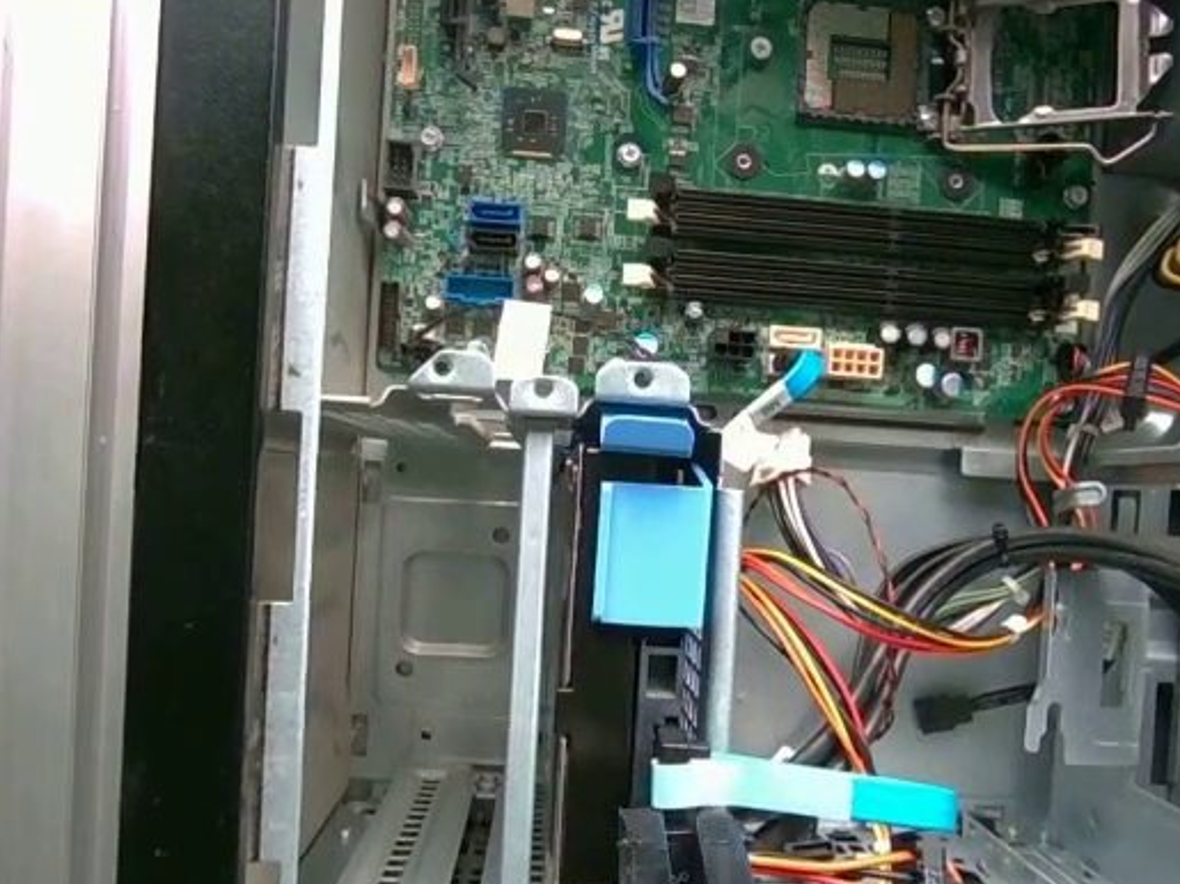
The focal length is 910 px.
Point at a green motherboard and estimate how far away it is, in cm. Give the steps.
Position in the image: (789, 65)
Endpoints: (383, 178), (1091, 178)
Size in the image = 1091 - 383 = 708 px
True size ≈ 24.4 cm
Depth = focal length × true size / size in the image = 910 × 24.4 / 708 = 31.4 cm
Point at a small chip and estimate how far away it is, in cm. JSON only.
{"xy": [693, 3], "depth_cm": 30.6}
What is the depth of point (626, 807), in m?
0.171
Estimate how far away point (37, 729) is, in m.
0.314
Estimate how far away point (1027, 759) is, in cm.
33.6
